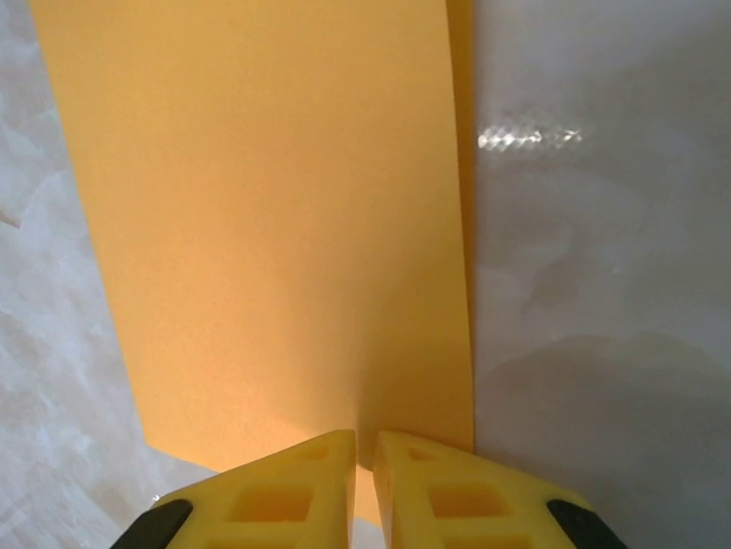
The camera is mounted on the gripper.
The spot at [7, 415] appears at a camera distance of 0.187 m.
The real-world distance between the paper at [275, 225] and the spot at [279, 73] is approximately 0.026 m.
Seen from the camera, the spot at [578, 295] lies at a depth of 0.065 m.
The depth of the paper at [275, 225] is 0.085 m.
The spot at [498, 486] has a depth from the camera of 0.067 m.
By my estimate, the spot at [172, 433] is 0.126 m from the camera.
The estimated depth of the spot at [328, 147] from the camera is 0.074 m.
The spot at [172, 433] lies at a distance from the spot at [498, 486] of about 0.094 m.
